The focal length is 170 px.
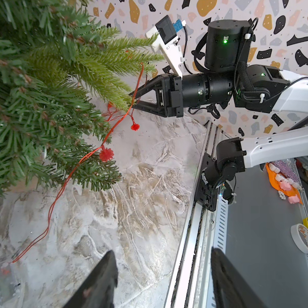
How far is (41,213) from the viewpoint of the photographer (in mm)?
321

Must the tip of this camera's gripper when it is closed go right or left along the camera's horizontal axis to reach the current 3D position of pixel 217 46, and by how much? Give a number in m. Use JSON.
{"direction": "right", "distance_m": 0.096}

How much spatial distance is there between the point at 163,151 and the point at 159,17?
0.451 metres

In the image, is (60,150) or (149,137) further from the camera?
(149,137)

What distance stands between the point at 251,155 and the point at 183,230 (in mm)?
249

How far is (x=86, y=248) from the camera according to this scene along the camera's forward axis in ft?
1.040

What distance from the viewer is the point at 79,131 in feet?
0.585

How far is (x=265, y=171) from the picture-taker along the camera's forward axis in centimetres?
75.3

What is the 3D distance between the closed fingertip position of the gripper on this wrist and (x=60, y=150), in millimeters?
147

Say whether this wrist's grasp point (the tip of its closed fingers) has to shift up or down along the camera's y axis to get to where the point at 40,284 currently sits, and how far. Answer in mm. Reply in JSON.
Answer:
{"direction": "down", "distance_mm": 132}

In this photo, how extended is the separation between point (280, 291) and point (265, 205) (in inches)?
10.17

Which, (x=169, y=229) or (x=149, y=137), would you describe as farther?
(x=149, y=137)

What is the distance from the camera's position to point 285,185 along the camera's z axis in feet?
2.380

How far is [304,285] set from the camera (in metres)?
0.484

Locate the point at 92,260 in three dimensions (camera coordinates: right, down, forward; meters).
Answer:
(-0.109, 0.178, 0.312)

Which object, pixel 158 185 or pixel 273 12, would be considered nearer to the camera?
pixel 158 185

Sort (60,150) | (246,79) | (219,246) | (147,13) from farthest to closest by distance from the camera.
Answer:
1. (147,13)
2. (219,246)
3. (246,79)
4. (60,150)

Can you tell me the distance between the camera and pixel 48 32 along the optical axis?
140 millimetres

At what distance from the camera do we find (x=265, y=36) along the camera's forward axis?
568mm

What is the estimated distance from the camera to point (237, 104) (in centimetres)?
32.3

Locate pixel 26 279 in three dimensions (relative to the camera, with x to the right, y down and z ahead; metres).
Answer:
(-0.189, 0.176, 0.265)

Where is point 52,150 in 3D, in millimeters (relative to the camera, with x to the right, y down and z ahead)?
(-100, -3, 180)

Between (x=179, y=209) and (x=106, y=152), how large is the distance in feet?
0.939

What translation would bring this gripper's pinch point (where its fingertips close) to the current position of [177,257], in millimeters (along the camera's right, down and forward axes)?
(48, 163, 283)

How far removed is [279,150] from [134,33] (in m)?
0.633

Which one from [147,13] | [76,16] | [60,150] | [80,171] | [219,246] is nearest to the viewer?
[76,16]

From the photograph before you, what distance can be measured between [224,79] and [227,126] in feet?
1.610
